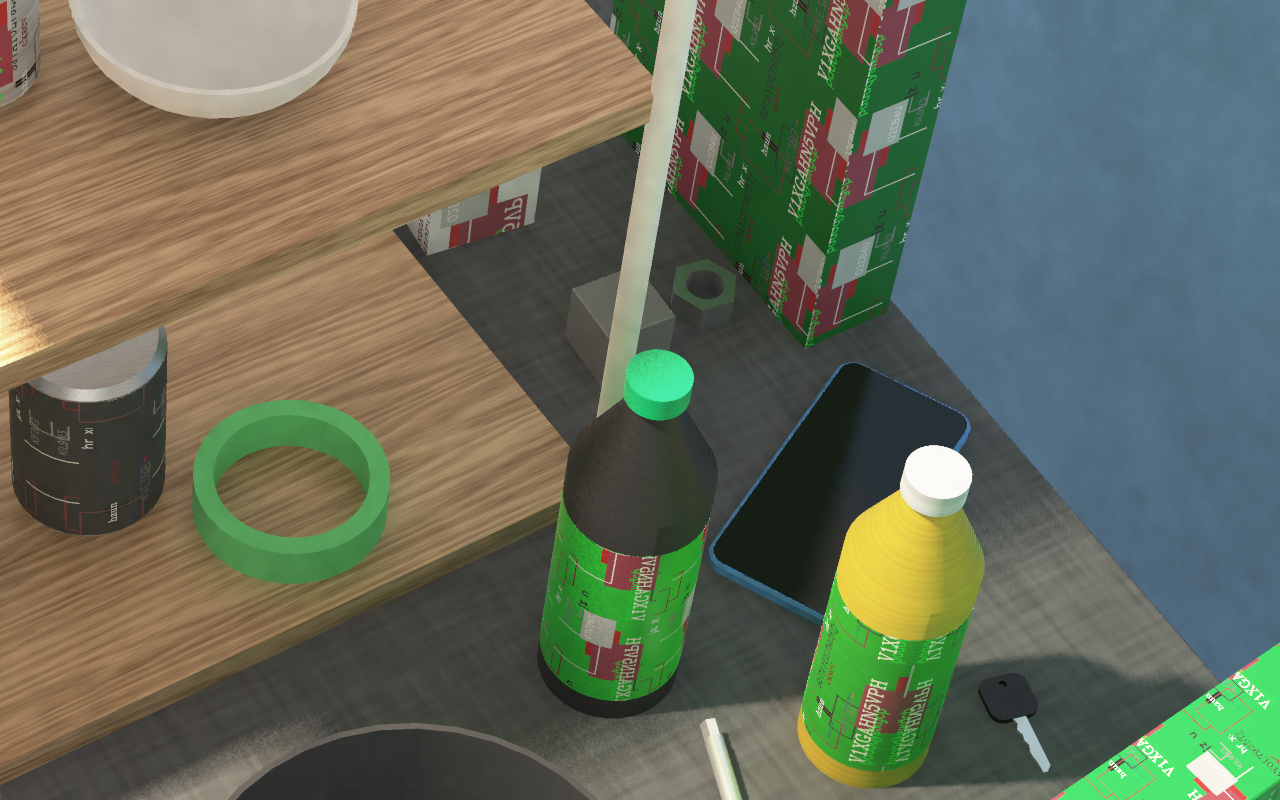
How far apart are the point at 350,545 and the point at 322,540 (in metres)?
0.01

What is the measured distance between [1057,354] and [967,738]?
554mm

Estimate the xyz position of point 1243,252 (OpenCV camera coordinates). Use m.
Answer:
(0.345, -0.084, 1.997)

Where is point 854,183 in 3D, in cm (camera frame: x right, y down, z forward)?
(10.8, -10.9, 175.2)

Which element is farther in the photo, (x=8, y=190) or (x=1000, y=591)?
(x=1000, y=591)

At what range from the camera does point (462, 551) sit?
1716mm

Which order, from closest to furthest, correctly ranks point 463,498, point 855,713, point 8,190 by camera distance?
point 8,190
point 855,713
point 463,498

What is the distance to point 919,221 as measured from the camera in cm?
228.8

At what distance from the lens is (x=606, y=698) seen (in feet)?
5.46

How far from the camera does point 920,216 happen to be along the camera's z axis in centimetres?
228.4

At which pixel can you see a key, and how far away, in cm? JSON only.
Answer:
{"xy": [1014, 709], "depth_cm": 170.6}

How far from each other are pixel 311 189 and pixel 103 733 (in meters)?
0.32

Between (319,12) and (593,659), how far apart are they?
0.34 metres

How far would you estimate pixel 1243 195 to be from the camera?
6.486 feet

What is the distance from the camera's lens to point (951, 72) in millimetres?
2189

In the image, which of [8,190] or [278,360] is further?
[278,360]

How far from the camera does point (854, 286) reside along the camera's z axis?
1827 millimetres

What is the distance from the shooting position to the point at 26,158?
1.47m
